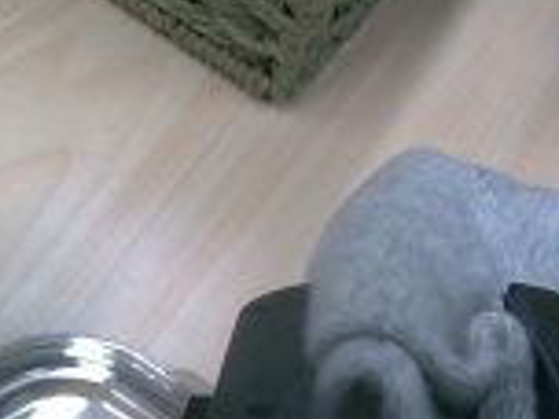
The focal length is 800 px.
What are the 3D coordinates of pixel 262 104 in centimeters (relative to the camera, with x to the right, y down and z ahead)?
(-0.4, -2.9, 22.9)

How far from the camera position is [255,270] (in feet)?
0.667

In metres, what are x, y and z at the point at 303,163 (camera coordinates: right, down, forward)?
(0.007, -0.012, 0.222)

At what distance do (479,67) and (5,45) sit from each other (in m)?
0.140

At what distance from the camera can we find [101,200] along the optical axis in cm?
20.4

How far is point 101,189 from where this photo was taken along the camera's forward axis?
20.5 centimetres

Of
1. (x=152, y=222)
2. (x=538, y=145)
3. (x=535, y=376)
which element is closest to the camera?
(x=535, y=376)

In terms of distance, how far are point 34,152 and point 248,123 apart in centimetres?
5.7

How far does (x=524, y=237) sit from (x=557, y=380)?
0.034 metres

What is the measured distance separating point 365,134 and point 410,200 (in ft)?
0.415

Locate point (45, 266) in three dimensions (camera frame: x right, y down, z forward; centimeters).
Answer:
(-5.5, 1.4, 19.2)

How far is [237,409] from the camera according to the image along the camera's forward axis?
0.076 m

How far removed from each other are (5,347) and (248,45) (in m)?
0.097

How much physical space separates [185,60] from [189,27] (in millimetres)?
11

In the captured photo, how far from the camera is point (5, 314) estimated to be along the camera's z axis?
0.184 meters

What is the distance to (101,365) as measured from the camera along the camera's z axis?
0.181m

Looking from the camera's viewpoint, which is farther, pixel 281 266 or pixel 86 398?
pixel 281 266

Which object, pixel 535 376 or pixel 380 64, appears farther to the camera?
pixel 380 64

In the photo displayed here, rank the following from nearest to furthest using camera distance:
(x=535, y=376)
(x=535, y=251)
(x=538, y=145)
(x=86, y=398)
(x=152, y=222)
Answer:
(x=535, y=376) → (x=535, y=251) → (x=86, y=398) → (x=152, y=222) → (x=538, y=145)

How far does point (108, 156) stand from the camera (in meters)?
0.210

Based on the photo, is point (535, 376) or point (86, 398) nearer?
point (535, 376)

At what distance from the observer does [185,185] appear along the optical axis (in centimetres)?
21.1

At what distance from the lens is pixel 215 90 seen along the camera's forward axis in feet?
0.747
